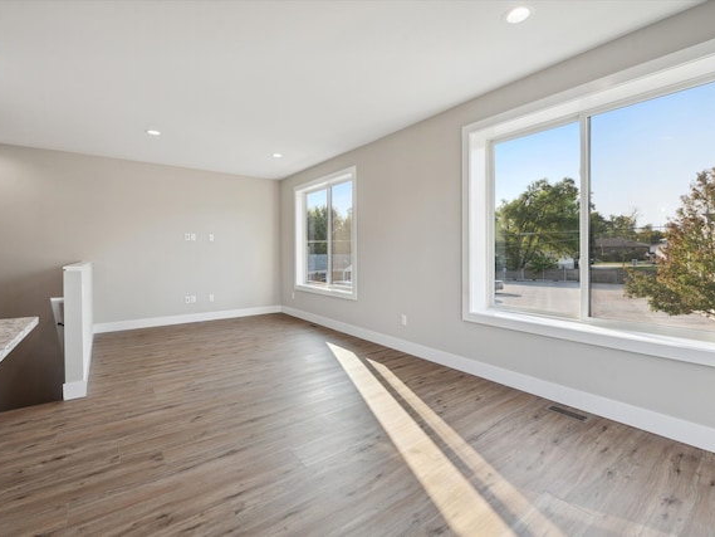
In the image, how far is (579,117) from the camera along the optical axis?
301cm

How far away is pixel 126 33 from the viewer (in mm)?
2338

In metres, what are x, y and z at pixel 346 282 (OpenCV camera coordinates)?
(-0.19, 0.23, 5.69)

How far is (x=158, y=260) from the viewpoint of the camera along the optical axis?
5.81 meters

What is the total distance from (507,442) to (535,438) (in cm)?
22

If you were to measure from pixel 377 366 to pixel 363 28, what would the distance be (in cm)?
303

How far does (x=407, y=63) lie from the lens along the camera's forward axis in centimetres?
280

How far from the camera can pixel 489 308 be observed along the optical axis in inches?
144

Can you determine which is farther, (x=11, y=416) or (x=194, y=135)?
(x=194, y=135)

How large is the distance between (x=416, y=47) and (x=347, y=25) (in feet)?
1.82

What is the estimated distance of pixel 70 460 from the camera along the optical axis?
2072 mm

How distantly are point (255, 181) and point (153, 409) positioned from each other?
4973mm

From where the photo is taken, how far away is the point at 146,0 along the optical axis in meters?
2.04

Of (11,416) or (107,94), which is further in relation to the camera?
(107,94)

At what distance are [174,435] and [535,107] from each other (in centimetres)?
379

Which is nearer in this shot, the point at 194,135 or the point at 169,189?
the point at 194,135

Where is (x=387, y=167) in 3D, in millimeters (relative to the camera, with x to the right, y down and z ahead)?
(377, -1282, 4505)

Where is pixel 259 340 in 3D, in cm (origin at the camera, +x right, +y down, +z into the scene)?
(-139, 101, 491)

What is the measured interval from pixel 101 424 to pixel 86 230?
3.86 metres

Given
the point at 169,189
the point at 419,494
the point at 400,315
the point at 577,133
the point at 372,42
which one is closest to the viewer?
the point at 419,494

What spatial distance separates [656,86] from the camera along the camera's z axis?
8.47 ft

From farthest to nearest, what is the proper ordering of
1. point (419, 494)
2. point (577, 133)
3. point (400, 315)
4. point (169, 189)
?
1. point (169, 189)
2. point (400, 315)
3. point (577, 133)
4. point (419, 494)

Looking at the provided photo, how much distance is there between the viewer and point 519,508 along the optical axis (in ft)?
5.72
